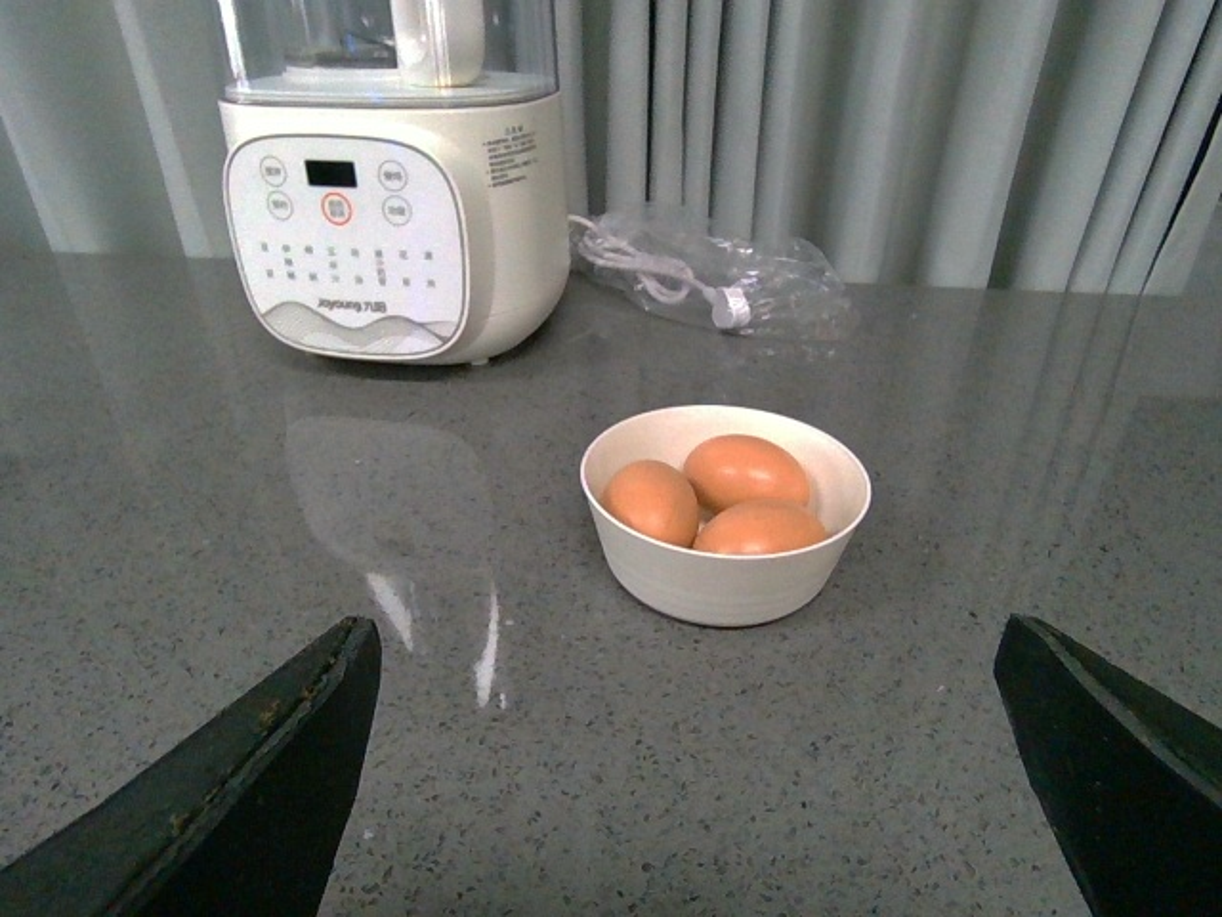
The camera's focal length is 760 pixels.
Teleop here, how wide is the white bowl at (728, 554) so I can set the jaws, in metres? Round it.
0.11 metres.
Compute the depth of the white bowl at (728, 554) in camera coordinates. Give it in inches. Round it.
11 inches.
